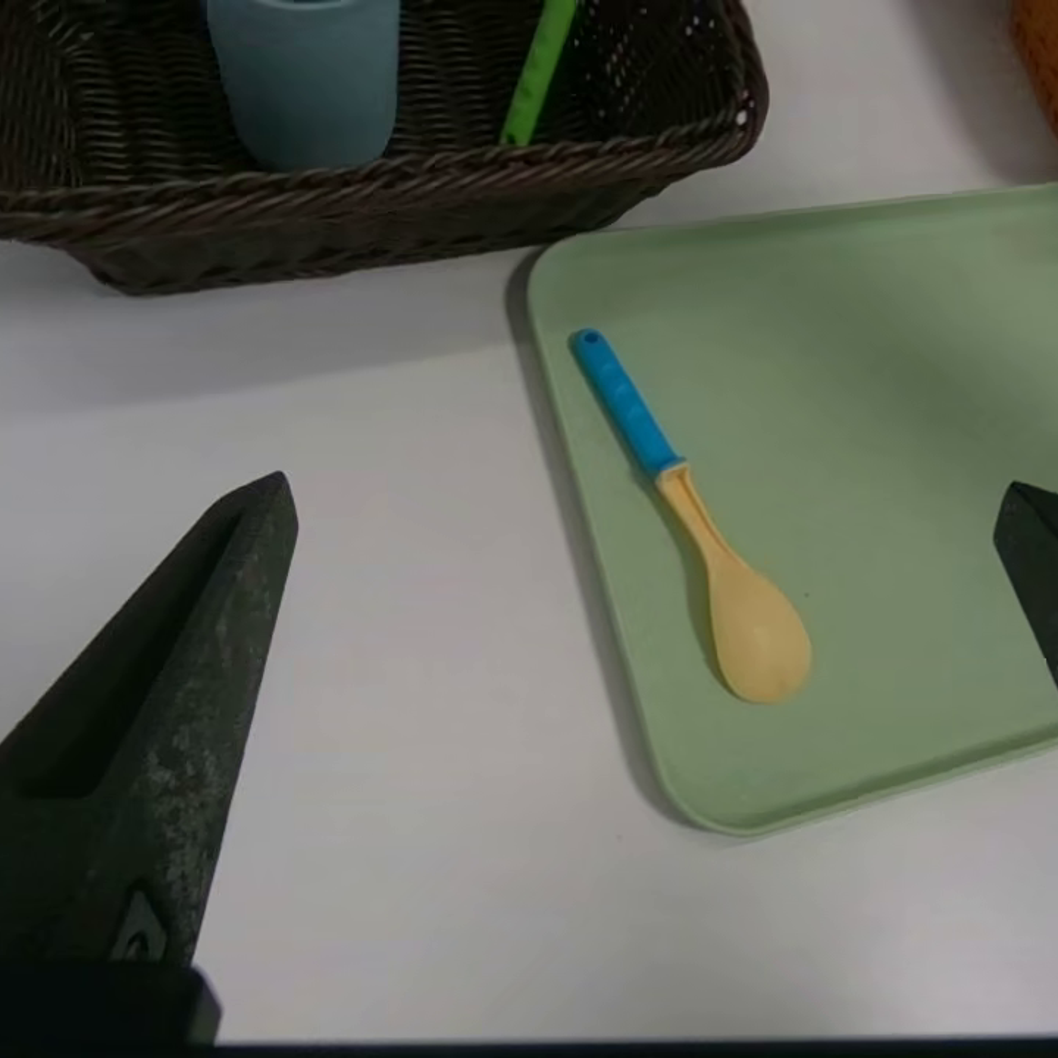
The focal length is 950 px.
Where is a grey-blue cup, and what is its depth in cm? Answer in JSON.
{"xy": [304, 49], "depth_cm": 32.7}
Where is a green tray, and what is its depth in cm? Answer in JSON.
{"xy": [900, 354], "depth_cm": 45.4}
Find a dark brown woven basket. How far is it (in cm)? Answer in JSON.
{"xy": [69, 144], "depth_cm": 39.4}
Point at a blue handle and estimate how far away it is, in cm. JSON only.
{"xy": [598, 362], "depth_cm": 41.3}
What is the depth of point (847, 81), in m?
0.514
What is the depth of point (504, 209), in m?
0.385
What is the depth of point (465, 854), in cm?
34.8
